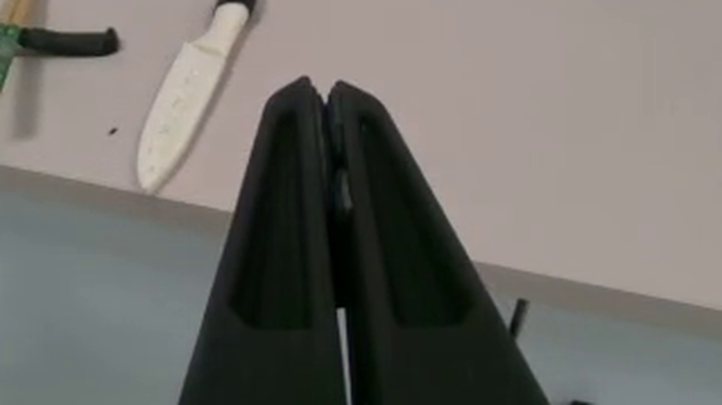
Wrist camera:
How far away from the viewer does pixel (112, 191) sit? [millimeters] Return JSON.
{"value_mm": 329}

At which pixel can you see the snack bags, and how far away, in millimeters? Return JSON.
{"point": null, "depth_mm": null}

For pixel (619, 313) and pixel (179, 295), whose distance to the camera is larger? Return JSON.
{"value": "pixel (179, 295)"}

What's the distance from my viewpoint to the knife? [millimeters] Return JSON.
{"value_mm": 368}

